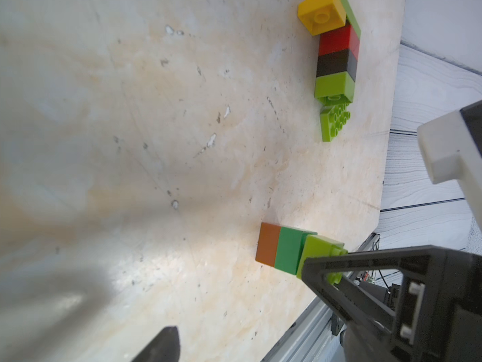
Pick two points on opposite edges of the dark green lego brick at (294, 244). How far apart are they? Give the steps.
True span ~ 3.2 cm
Edge pixels: (287, 272), (299, 229)
Apparent span = sqrt((299 - 287)**2 + (272 - 229)**2) = 45 px
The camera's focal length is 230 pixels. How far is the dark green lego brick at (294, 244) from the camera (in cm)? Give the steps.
Depth = focal length * true span / apparent span = 230 * 3.2 / 45 = 16.4 cm
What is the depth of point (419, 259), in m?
0.112
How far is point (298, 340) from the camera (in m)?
0.279
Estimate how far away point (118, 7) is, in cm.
8.9
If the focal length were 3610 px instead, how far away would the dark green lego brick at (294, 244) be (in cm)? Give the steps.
Depth = focal length * true span / apparent span = 3610 * 3.2 / 45 = 256.7 cm
